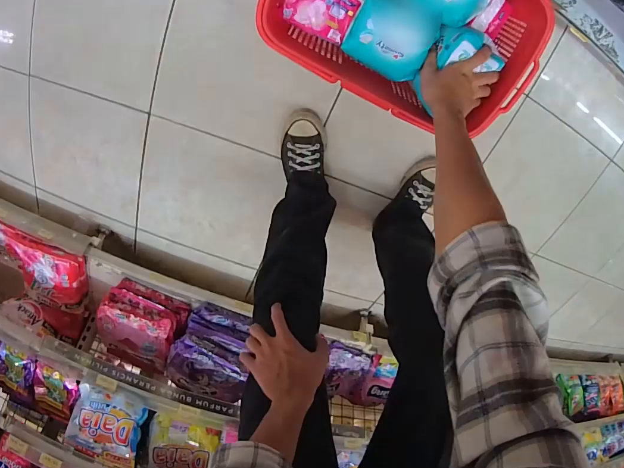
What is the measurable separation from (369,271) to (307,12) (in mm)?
743

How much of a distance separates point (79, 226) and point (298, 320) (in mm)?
768

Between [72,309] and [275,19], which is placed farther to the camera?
[72,309]

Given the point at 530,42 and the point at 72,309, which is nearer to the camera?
the point at 530,42

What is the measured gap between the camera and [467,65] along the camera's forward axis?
0.449 metres

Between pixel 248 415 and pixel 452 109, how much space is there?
19.59 inches

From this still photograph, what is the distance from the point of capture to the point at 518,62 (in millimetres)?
445

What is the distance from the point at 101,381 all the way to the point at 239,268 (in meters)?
0.504

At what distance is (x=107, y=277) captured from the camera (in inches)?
34.85

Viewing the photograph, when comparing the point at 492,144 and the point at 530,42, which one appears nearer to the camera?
the point at 530,42

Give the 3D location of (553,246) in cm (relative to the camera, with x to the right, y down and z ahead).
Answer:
(71.9, 5.7, 92.5)

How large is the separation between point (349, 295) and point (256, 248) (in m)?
0.327

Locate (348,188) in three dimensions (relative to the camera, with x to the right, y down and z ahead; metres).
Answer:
(0.084, -0.105, 0.844)

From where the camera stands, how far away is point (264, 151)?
0.804m

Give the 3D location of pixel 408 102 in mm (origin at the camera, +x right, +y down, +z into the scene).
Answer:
(153, -206, 538)

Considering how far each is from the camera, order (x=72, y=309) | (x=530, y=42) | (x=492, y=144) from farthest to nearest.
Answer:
1. (x=72, y=309)
2. (x=492, y=144)
3. (x=530, y=42)

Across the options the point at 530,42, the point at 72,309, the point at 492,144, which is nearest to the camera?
the point at 530,42

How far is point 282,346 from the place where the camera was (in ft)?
1.595

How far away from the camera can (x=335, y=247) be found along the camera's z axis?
99.0cm

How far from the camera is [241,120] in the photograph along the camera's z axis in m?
0.766

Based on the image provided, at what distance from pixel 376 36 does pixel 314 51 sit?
9.4cm

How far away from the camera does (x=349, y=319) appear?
1.156 metres

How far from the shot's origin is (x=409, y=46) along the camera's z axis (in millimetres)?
451
